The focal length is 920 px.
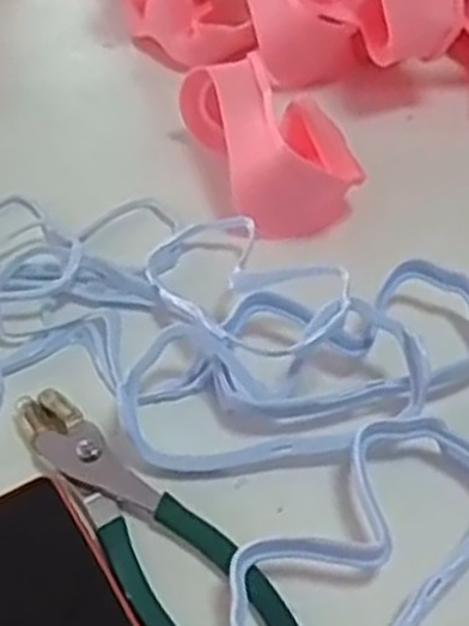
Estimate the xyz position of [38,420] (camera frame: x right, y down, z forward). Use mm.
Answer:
(-102, 56, 475)

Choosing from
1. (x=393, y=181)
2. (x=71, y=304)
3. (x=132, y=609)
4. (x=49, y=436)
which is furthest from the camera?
(x=393, y=181)

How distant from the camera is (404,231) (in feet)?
1.863

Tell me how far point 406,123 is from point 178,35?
0.183m

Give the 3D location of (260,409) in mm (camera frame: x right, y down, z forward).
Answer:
(13, 49, 466)

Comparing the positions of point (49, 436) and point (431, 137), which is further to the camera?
point (431, 137)

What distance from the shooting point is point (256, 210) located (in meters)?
0.560

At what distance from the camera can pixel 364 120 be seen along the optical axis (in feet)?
2.151

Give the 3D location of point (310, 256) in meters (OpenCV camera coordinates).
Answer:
(0.046, -0.034, 0.567)

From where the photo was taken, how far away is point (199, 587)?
41.8 cm

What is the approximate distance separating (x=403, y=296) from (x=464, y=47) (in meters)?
0.245

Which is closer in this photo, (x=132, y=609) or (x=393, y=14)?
(x=132, y=609)

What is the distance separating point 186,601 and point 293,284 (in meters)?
0.180

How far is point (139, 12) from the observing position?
0.734 m

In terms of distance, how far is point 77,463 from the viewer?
18.01 inches

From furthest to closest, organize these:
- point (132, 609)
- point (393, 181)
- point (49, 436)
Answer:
point (393, 181) > point (49, 436) > point (132, 609)

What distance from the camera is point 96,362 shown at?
0.512 m

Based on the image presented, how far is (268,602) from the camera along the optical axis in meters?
0.405

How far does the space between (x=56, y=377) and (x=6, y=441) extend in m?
0.045

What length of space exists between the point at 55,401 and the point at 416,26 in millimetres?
334

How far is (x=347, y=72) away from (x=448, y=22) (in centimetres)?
9.0

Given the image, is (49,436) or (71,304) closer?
(49,436)

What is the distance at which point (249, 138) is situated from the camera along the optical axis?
558 mm
